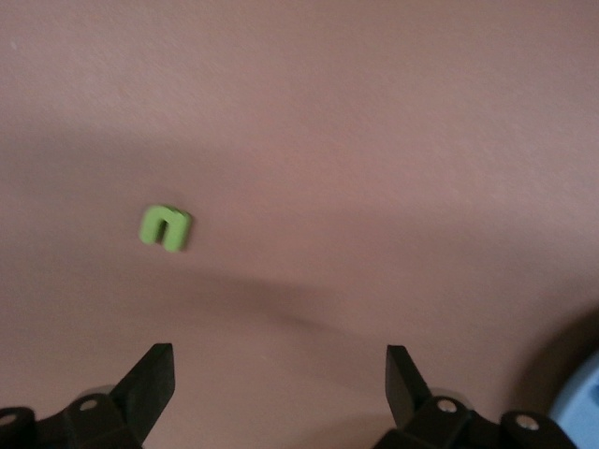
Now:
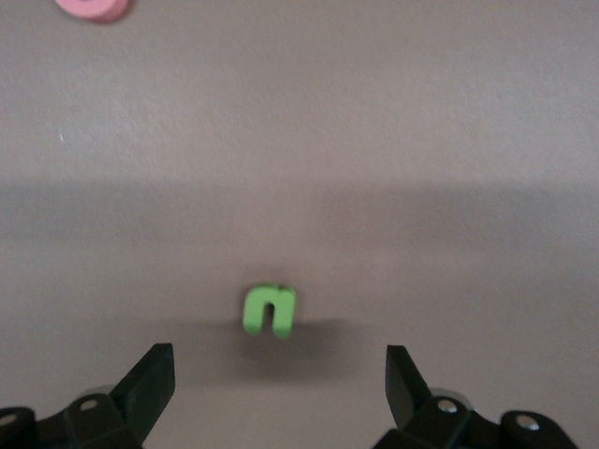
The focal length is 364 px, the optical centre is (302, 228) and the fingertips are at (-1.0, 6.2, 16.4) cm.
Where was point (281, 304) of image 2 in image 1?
[174, 223]
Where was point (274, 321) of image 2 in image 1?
[166, 235]
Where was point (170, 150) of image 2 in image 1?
[106, 76]
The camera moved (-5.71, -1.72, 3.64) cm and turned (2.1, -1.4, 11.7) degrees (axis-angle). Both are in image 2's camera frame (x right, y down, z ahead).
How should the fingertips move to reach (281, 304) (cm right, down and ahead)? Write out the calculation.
In image 1: (174, 223)
Lens distortion: small
Corrected for the turn = (174, 223) rotated by (-2.1, 1.4, -11.7) degrees = (187, 261)
Disparity in x = 187 − 281 = -94 px
Pixels from centre = 187 − 302 = -115 px
Depth = (focal length × move right − pixels from centre × move ahead) / disparity = (364 × (-5.71) − (-115) × 3.64) / (-94) = (-2078.44 − (-418.6)) / (-94) = -1659.84 / (-94) = 17.7 cm
Right of the camera = (x − centre x) × depth / focal length = (281 − 302) × 17.7 / 364 = -1.0 cm
Down from the camera = (y − centre y) × depth / focal length = (304 − 228) × 17.7 / 364 = 3.7 cm
From the fingertips = (right, down, depth) − fingertips = (-1.0, 3.7, 17.7) − (-1.0, 6.2, 16.4) = (0.0, -2.5, 1.3) cm
If I closed now, would that point be between the fingertips? no
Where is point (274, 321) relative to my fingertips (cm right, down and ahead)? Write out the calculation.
In image 1: (166, 235)
Lens distortion: small
Corrected for the turn = (166, 235) rotated by (-2.1, 1.4, -11.7) degrees = (181, 275)
Disparity in x = 181 − 274 = -93 px
Pixels from centre = 181 − 302 = -121 px
Depth = (focal length × move right − pixels from centre × move ahead) / disparity = (364 × (-5.71) − (-121) × 3.64) / (-93) = (-2078.44 − (-440.44)) / (-93) = -1638 / (-93) = 17.6 cm
Right of the camera = (x − centre x) × depth / focal length = (274 − 302) × 17.6 / 364 = -1.4 cm
Down from the camera = (y − centre y) × depth / focal length = (321 − 228) × 17.6 / 364 = 4.5 cm
From the fingertips = (right, down, depth) − fingertips = (-1.4, 4.5, 17.6) − (-1.0, 6.2, 16.4) = (-0.4, -1.7, 1.2) cm
If I closed now, would that point be between the fingertips? maybe
